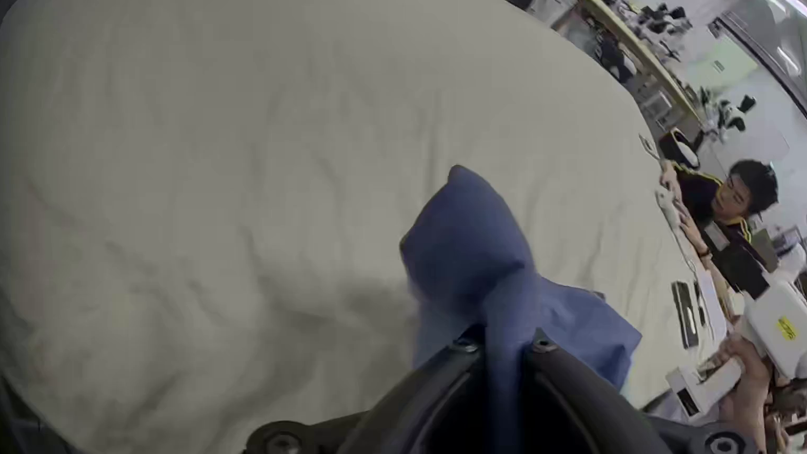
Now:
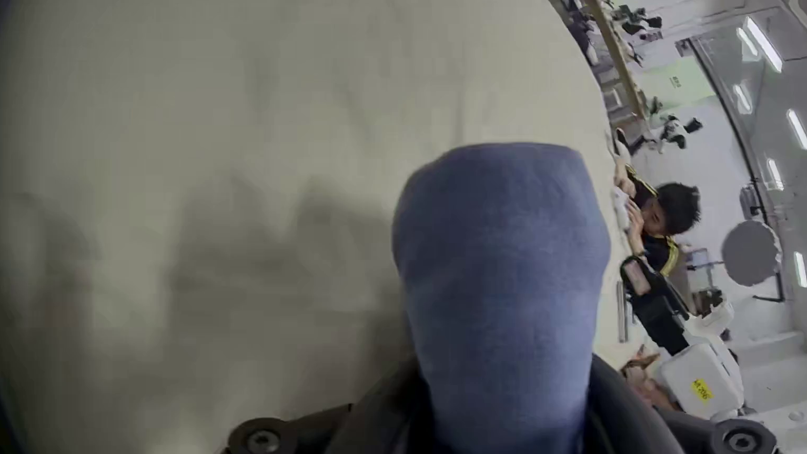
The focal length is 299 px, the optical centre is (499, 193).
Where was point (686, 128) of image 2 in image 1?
[740, 109]
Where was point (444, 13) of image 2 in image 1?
[412, 75]
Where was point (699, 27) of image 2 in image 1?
[723, 2]
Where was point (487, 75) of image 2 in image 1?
[465, 116]
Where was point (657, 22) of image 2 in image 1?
[680, 12]
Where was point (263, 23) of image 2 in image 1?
[252, 128]
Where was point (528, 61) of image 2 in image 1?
[521, 90]
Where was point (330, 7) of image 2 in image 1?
[301, 103]
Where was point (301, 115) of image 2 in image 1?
[287, 184]
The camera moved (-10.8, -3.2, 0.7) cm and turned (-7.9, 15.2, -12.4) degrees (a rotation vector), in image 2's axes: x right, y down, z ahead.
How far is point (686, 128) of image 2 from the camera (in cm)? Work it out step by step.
In image 1: (740, 109)
Lens distortion: too large to triangulate
Depth: about 378.9 cm
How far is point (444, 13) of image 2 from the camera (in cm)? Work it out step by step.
In image 1: (412, 75)
Lens distortion: too large to triangulate
Depth: about 31.4 cm
